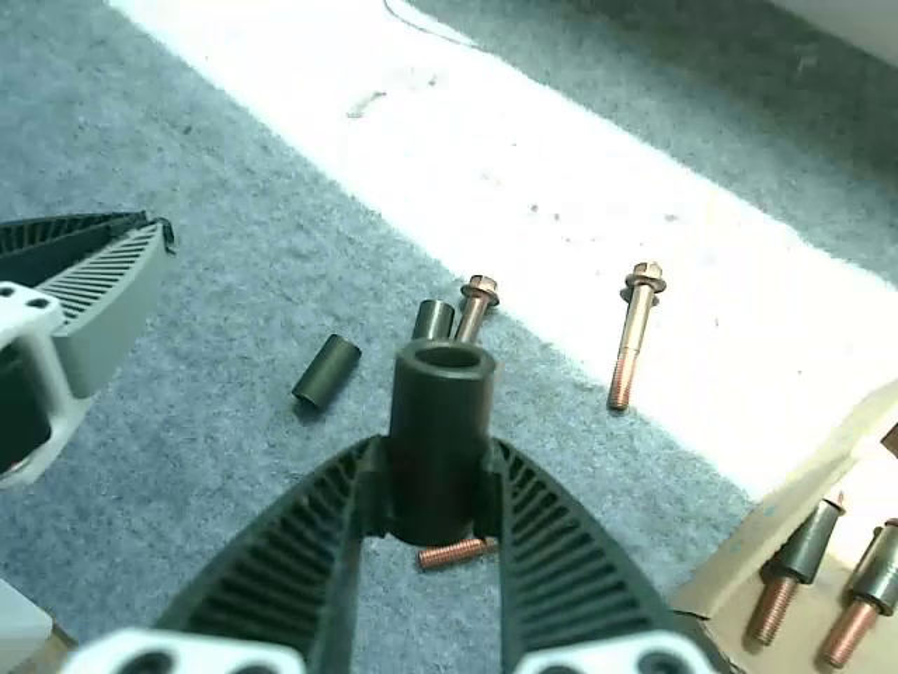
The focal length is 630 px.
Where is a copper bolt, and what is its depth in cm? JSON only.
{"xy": [647, 281], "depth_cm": 31.3}
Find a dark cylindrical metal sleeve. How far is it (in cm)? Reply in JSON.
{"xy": [326, 375], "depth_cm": 29.3}
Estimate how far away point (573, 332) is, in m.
0.32
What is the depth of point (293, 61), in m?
0.38
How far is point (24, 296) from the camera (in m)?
0.16
